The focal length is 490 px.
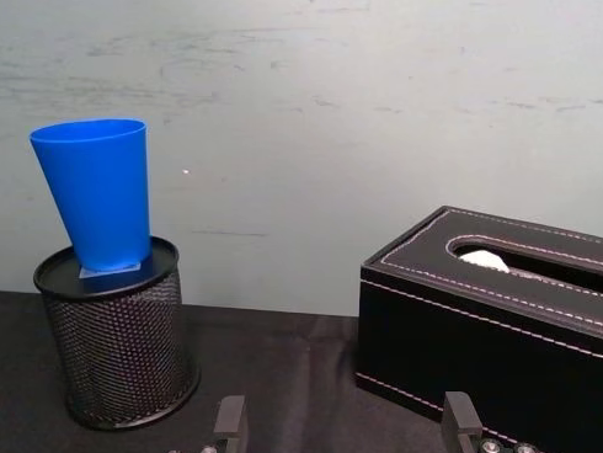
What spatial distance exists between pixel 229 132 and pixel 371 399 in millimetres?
425

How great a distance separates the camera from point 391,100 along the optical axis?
58.3 centimetres

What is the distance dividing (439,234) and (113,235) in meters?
0.209

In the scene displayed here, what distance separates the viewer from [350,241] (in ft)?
2.192

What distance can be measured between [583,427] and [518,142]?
40.8 centimetres

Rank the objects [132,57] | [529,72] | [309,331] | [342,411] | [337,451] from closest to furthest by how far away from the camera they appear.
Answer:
[337,451], [342,411], [309,331], [529,72], [132,57]

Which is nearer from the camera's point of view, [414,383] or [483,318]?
[483,318]

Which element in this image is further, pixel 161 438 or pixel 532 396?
pixel 161 438

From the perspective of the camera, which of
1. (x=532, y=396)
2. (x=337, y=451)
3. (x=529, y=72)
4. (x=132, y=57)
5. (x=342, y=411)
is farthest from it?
(x=132, y=57)

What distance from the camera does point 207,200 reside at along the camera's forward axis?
68.5cm

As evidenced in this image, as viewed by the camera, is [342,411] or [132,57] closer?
[342,411]

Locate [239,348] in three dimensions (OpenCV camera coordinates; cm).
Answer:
(-4.8, 9.5, 37.0)

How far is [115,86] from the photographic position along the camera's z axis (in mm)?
645

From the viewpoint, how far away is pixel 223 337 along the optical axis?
384 mm

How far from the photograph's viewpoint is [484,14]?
1.734 feet

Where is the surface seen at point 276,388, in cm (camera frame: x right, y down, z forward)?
(-1.7, 11.2, 32.8)

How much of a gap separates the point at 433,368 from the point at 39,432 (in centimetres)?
24.6

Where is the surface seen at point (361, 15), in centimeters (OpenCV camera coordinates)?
(6.7, -23.6, 55.4)

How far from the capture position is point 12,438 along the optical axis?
292mm

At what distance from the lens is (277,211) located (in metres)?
0.670

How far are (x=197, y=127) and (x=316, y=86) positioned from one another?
16.7 cm

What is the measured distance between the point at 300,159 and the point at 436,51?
0.673 ft

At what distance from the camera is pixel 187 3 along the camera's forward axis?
586 millimetres
